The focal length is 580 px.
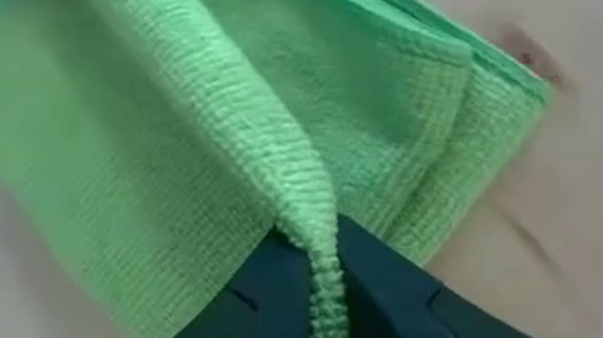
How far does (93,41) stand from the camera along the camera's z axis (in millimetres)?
158

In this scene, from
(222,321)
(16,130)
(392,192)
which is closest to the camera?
(222,321)

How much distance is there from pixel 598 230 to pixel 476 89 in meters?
0.041

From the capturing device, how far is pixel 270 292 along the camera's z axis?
2.88 inches

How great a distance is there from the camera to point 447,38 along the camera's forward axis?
0.140m

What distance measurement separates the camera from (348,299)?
0.285 feet

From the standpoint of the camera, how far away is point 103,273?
15.4 cm

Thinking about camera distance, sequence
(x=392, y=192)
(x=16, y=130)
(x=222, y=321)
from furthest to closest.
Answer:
1. (x=16, y=130)
2. (x=392, y=192)
3. (x=222, y=321)

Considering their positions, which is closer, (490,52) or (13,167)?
(490,52)

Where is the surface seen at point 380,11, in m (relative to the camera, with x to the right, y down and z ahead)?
(0.019, -0.039, 0.143)

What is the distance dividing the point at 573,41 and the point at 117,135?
0.382 ft

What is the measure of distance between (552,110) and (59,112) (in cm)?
13.0

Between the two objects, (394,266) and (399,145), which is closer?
(394,266)

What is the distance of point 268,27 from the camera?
15.3cm

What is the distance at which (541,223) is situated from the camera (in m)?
0.135

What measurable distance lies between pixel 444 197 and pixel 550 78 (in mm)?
37

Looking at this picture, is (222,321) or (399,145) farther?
(399,145)

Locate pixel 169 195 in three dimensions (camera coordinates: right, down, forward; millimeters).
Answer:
(-34, 7, 146)

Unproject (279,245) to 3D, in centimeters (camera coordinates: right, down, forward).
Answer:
(-0.4, 1.2, 8.9)

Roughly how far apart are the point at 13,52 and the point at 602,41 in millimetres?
159

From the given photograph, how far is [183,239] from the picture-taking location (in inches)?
5.66

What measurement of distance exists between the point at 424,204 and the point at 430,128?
18 millimetres

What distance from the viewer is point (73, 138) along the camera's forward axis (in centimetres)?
15.9
